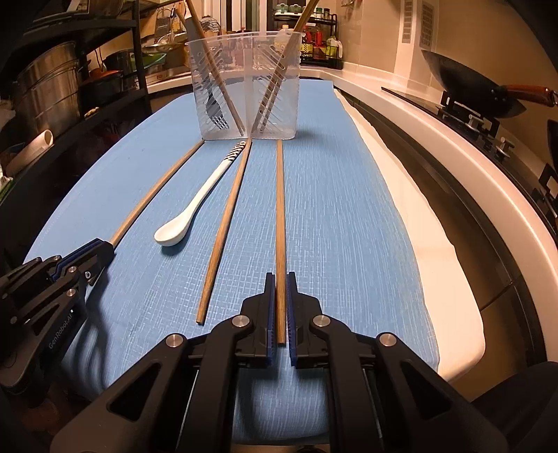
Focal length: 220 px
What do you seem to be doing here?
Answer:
I seem to be picking up utensils to put them in the clear holder.
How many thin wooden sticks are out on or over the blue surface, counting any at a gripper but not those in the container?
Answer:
There are three thin wooden sticks.
Would you say the loose chopstick located at (227, 227) is behind pixel (162, 91), depth-wise, from the camera's view? Format: JSON
Answer:
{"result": false}
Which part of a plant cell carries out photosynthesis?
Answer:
The chloroplast
What's the length of the vector from pixel (424, 348) to the loose chopstick located at (227, 227) (inches)? Format: JSON
Answer:
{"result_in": 7}
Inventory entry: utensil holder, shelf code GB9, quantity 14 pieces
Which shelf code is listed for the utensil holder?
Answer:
GB9
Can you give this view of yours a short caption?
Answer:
Robot grippers tidying kitchen utensils
Looking at this photo, what's the depth of the white spoon located at (188, 216) (inches)? Format: JSON
Answer:
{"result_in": 6}
depth of pixel (111, 266)
[inches] Format: JSON
Answer:
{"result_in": 5}
